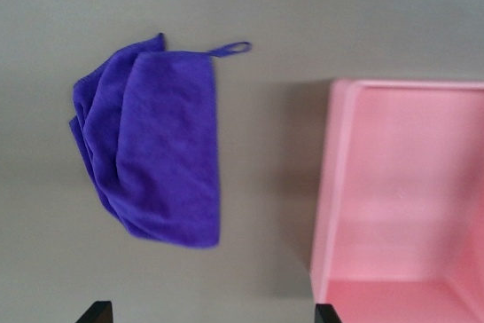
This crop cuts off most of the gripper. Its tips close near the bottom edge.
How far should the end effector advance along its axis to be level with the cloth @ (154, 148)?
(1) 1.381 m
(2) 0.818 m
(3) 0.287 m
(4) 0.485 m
(3)
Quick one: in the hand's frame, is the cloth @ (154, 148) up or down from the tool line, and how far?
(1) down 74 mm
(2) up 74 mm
(2)
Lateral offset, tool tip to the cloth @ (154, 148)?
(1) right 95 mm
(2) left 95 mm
(2)
